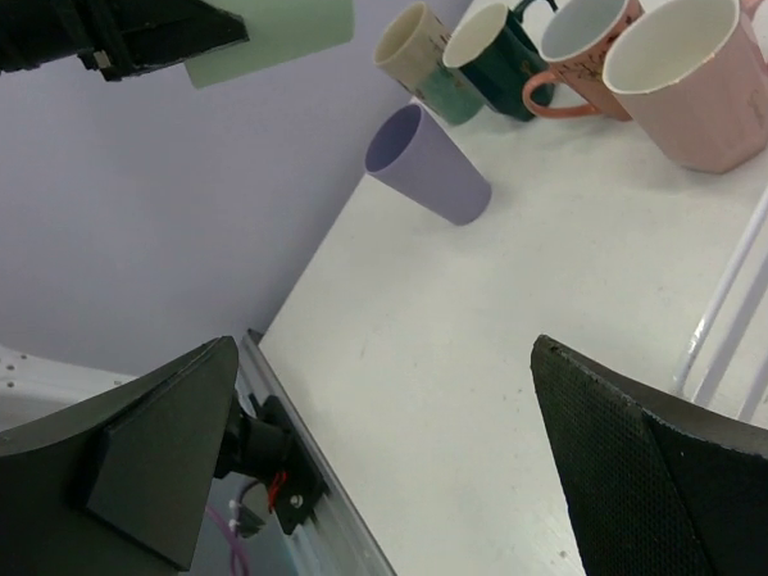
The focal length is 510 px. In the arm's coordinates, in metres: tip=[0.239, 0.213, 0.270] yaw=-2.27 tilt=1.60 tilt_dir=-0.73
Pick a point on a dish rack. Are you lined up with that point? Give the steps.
Dish rack: pixel (730, 373)
Going straight down, the gripper lands at: (710, 520)
Offset right in the picture ≈ 0.044 m
Offset up in the picture ≈ 0.076 m
Picture right, in the arm's axes = (cos(yaw), sin(yaw)) = (cos(-2.27), sin(-2.27)) = (-0.644, -0.765)
Picture up, in the arm's axes = (-sin(yaw), cos(yaw)) = (0.765, -0.644)
Move = offset right × picture right + offset up × picture up = 0.044 × (-0.644, -0.765) + 0.076 × (0.765, -0.644) = (0.030, -0.083) m
Goal = tip + move = (0.239, 0.213) + (0.030, -0.083) = (0.269, 0.130) m
Distance to move = √(0.030² + (-0.083)²) = 0.088 m
Lined up (within 0.02 m)? 0.088 ≥ 0.02, so no
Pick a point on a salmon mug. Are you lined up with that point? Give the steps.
Salmon mug: pixel (676, 53)
Going straight down, the gripper lands at: (710, 520)
Offset right in the picture ≈ 0.120 m, ignoring height (the point only appears left of the landing spot because of the viewpoint)
Offset up in the picture ≈ 0.269 m
Picture right, in the arm's axes = (cos(yaw), sin(yaw)) = (cos(-2.27), sin(-2.27)) = (-0.644, -0.765)
Picture up, in the arm's axes = (-sin(yaw), cos(yaw)) = (0.765, -0.644)
Move = offset right × picture right + offset up × picture up = 0.120 × (-0.644, -0.765) + 0.269 × (0.765, -0.644) = (0.129, -0.265) m
Goal = tip + move = (0.239, 0.213) + (0.129, -0.265) = (0.368, -0.052) m
Distance to move = √(0.129² + (-0.265)²) = 0.295 m
Lined up (within 0.02 m)? 0.295 ≥ 0.02, so no
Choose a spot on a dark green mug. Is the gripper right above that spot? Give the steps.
Dark green mug: pixel (491, 49)
Going straight down, the gripper lands at: (710, 520)
Offset right in the picture ≈ 0.006 m, ignoring height (the point only appears left of the landing spot because of the viewpoint)
Offset up in the picture ≈ 0.413 m
Picture right, in the arm's axes = (cos(yaw), sin(yaw)) = (cos(-2.27), sin(-2.27)) = (-0.644, -0.765)
Picture up, in the arm's axes = (-sin(yaw), cos(yaw)) = (0.765, -0.644)
Move = offset right × picture right + offset up × picture up = 0.006 × (-0.644, -0.765) + 0.413 × (0.765, -0.644) = (0.312, -0.271) m
Goal = tip + move = (0.239, 0.213) + (0.312, -0.271) = (0.551, -0.058) m
Distance to move = √(0.312² + (-0.271)²) = 0.413 m
Lined up (within 0.02 m)? 0.413 ≥ 0.02, so no
